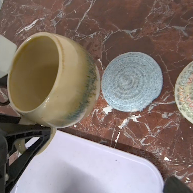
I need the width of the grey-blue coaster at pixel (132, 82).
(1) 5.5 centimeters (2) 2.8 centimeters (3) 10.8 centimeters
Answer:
3
